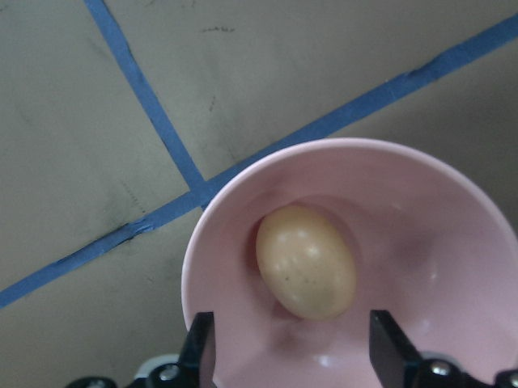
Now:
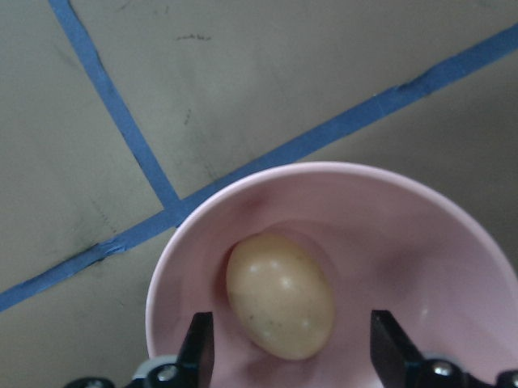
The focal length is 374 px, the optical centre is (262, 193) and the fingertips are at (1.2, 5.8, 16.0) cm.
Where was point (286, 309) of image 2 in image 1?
[312, 274]
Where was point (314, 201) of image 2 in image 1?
[333, 178]
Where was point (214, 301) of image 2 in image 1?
[243, 271]
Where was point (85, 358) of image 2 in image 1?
[115, 331]
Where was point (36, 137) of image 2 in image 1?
[70, 125]
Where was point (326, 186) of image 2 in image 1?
[344, 162]
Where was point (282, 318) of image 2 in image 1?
[308, 283]
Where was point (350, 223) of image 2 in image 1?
[367, 198]
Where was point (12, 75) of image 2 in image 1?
[48, 67]
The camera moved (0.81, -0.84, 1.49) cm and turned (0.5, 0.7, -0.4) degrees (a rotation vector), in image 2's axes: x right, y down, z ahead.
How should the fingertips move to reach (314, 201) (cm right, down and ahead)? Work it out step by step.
In image 1: (333, 178)
Lens distortion: small
With the camera's turn undone = (333, 178) rotated by (-0.5, -0.7, 0.4) degrees = (328, 182)
Parallax in y = 182 - 201 = -19 px
Pixels from centre = 182 - 193 = -11 px
Depth = (focal length × move down - pixels from centre × move ahead) / parallax = (374 × (-0.84) - (-11) × 1.49) / (-19) = (-314.16 - (-16.39)) / (-19) = -297.77 / (-19) = 15.7 cm
Right of the camera = (x - centre x) × depth / focal length = (314 - 262) × 15.7 / 374 = 2.2 cm
Down from the camera = (y - centre y) × depth / focal length = (201 - 193) × 15.7 / 374 = 0.3 cm
From the fingertips = (right, down, depth) - fingertips = (2.2, 0.3, 15.7) - (1.2, 5.8, 16.0) = (1.0, -5.5, -0.3) cm
Would closing now pinch that exact spot? no
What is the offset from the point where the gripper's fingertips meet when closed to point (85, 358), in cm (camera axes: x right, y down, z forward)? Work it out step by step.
In image 1: (115, 331)
Lens distortion: small
With the camera's turn undone = (115, 331) rotated by (-0.5, -0.7, 0.4) degrees = (108, 334)
Parallax in y = 334 - 358 = -24 px
Pixels from centre = 334 - 193 = 141 px
Depth = (focal length × move down - pixels from centre × move ahead) / parallax = (374 × (-0.84) - 141 × 1.49) / (-24) = (-314.16 - 210.09) / (-24) = -524.25 / (-24) = 21.8 cm
Right of the camera = (x - centre x) × depth / focal length = (85 - 262) × 21.8 / 374 = -10.3 cm
Down from the camera = (y - centre y) × depth / focal length = (358 - 193) × 21.8 / 374 = 9.6 cm
From the fingertips = (right, down, depth) - fingertips = (-10.3, 9.6, 21.8) - (1.2, 5.8, 16.0) = (-11.5, 3.8, 5.8) cm
Would closing now pinch that exact spot? no
